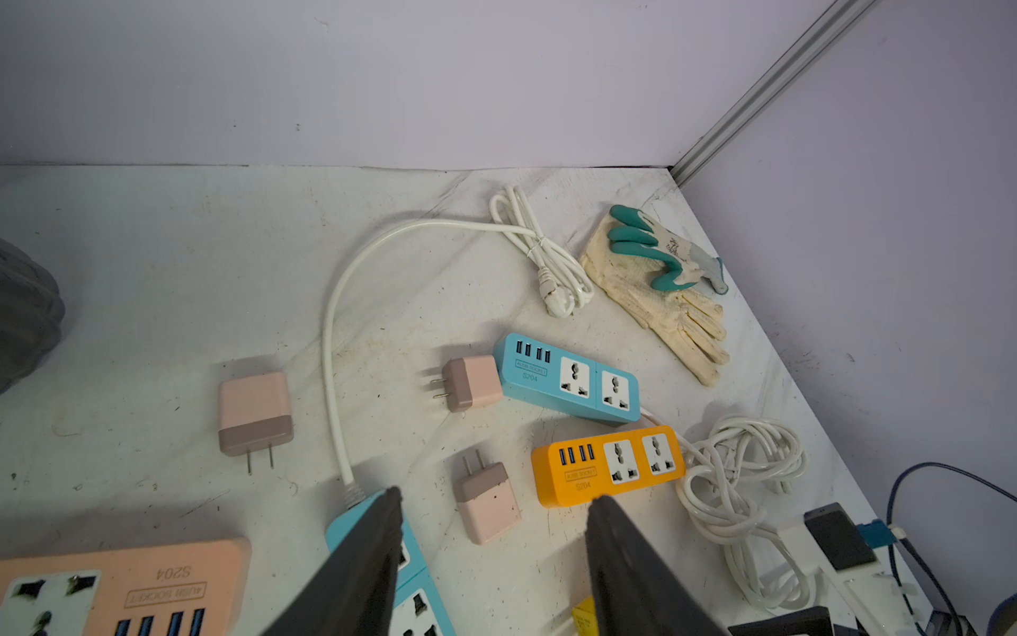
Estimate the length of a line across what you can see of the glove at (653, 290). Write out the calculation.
Physical size: about 24.7 cm
Endpoints: (593, 234), (728, 360)
Apparent size = sqrt((728 - 593)^2 + (360 - 234)^2) = 185 px
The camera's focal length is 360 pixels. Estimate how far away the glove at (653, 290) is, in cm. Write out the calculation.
Depth = focal length * physical size / apparent size = 360 * 24.7 / 185 = 48.1 cm
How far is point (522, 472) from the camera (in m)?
0.33
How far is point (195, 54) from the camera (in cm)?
25.1
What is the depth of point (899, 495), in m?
0.52
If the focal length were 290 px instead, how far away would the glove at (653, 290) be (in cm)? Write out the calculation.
Depth = focal length * physical size / apparent size = 290 * 24.7 / 185 = 38.7 cm
